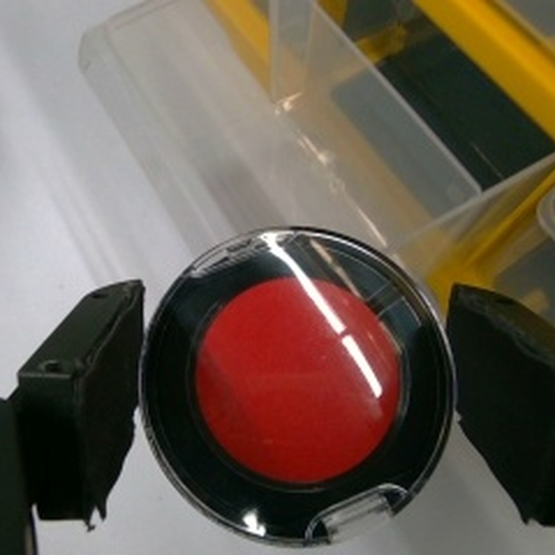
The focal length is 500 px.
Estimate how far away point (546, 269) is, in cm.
21.6
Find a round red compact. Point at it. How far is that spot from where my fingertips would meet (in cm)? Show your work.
Where the fingertips would meet: at (283, 315), depth ~ 11.2 cm
Round red compact: at (297, 398), depth ~ 8.2 cm
Forward = object depth - fingertip depth = 8.2 - 11.2 = -3.0 cm
Right of the fingertips ~ 0.0 cm
Down from the fingertips ~ 1.1 cm
Distance = sqrt(forward**2 + right**2 + down**2) = sqrt((-3.0)**2 + 0.0**2 + 1.1**2) = 3.2 cm
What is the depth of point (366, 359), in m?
0.083
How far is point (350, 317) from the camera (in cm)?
8.5
